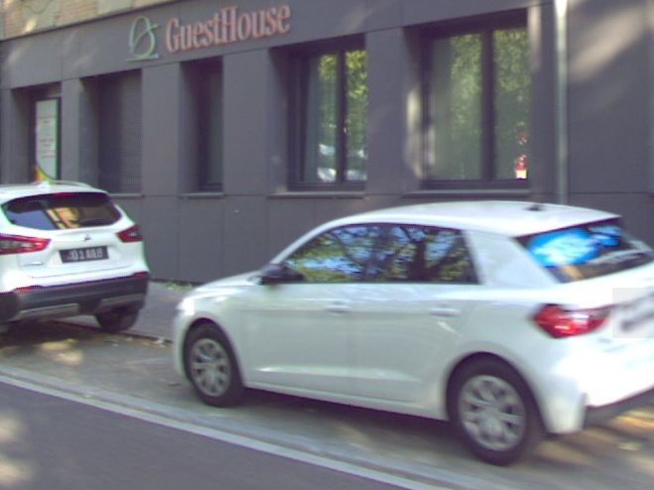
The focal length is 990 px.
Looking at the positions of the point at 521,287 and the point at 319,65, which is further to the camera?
the point at 319,65

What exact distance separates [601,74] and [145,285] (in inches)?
200

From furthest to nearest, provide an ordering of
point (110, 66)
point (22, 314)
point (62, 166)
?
point (62, 166) > point (110, 66) > point (22, 314)

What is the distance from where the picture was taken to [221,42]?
47.2 ft

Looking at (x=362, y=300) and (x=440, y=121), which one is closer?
(x=362, y=300)

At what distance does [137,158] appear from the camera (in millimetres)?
16748

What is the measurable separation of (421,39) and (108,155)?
24.0ft

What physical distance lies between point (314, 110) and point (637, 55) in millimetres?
5698

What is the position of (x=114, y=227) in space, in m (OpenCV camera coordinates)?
(-2.10, -0.18, 10.15)

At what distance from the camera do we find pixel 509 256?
5626mm

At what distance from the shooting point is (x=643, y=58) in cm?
938

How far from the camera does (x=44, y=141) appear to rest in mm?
19144

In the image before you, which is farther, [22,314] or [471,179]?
[471,179]

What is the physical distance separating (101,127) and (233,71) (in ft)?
13.5

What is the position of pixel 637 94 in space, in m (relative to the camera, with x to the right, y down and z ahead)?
(3.05, -1.43, 9.41)

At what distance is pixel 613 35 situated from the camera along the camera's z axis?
9.58 m

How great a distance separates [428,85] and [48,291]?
5153 mm

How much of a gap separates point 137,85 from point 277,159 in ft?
13.2

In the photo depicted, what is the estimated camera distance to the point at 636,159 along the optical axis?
9503mm

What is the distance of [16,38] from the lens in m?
19.1

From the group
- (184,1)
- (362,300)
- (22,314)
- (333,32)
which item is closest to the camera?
(362,300)

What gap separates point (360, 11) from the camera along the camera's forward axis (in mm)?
12307

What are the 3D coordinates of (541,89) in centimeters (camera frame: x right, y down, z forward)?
(230, -161, 1036)
